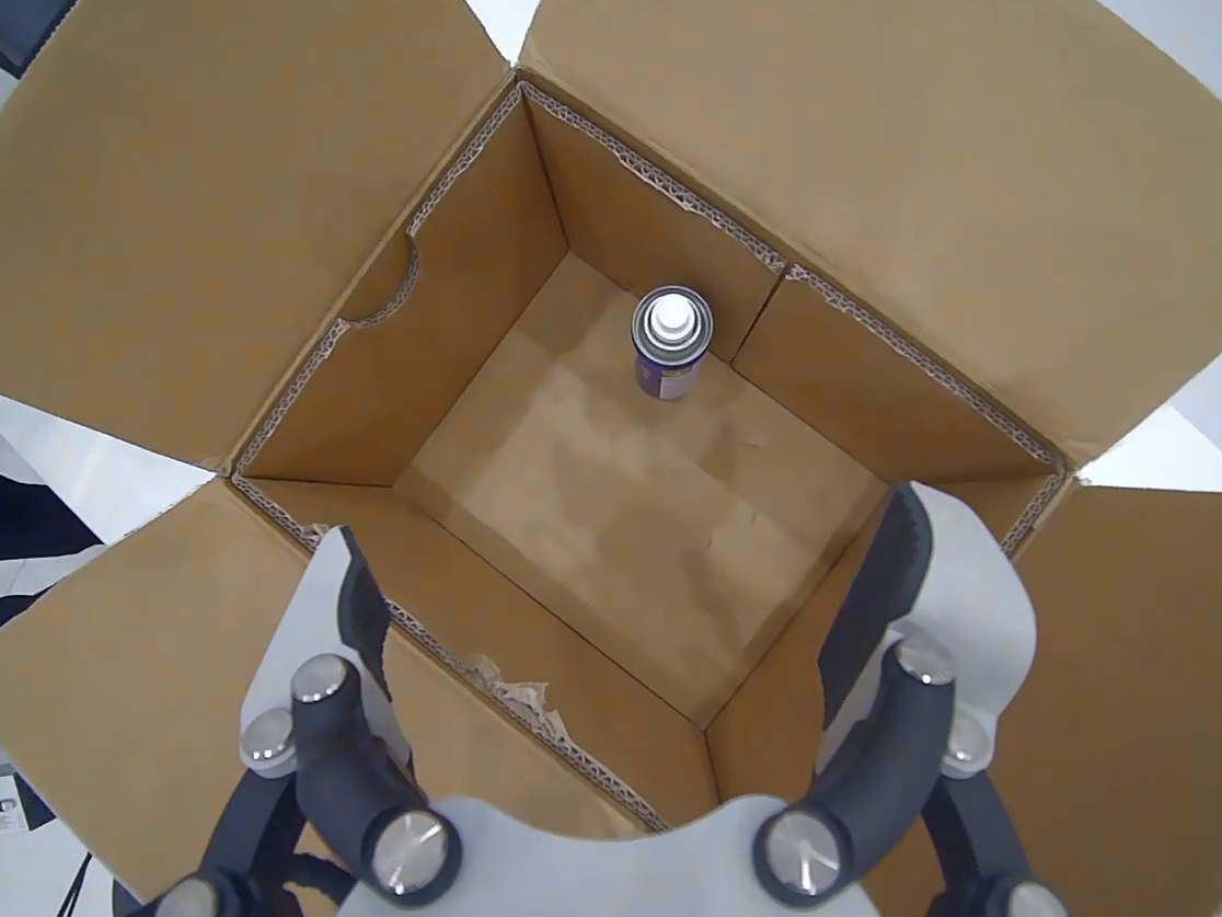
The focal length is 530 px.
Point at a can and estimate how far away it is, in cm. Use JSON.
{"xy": [669, 342], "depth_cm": 27.9}
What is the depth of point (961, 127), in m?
0.182
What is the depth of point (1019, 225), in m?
0.186
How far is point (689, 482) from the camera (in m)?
0.374
